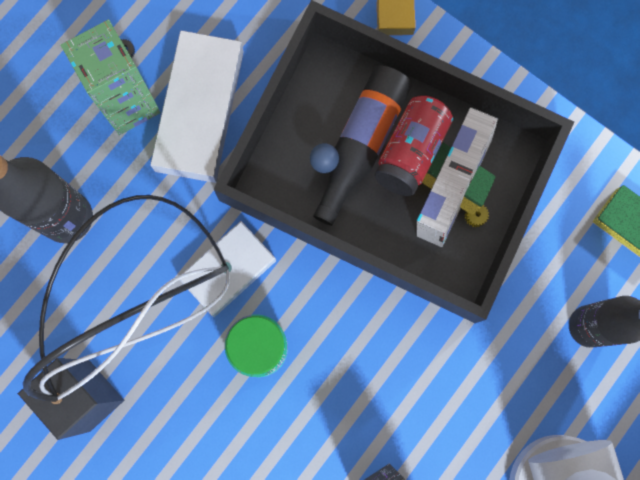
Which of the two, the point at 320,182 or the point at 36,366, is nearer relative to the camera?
the point at 36,366

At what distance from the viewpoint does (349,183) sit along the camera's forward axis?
116.3 centimetres

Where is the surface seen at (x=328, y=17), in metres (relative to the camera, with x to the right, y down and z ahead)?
(0.012, -0.308, 1.172)

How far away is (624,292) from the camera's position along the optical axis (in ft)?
3.917

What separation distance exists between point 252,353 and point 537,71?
51.06 inches

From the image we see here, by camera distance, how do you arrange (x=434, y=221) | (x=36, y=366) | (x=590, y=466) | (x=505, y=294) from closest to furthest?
1. (x=36, y=366)
2. (x=590, y=466)
3. (x=434, y=221)
4. (x=505, y=294)

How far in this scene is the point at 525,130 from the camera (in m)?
1.226

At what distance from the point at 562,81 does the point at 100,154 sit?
127.0 centimetres

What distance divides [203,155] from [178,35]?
0.660 ft

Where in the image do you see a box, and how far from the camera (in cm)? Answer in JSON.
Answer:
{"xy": [197, 107], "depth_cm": 118.3}

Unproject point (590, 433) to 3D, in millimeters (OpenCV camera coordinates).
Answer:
(372, 266, 1162)

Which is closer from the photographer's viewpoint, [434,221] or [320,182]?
[434,221]

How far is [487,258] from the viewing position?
3.920ft

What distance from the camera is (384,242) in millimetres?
1195

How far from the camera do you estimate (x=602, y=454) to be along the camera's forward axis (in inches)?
40.02

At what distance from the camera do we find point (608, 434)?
3.812 feet

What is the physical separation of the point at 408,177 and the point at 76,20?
54.9 centimetres

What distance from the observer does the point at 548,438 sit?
3.713 ft
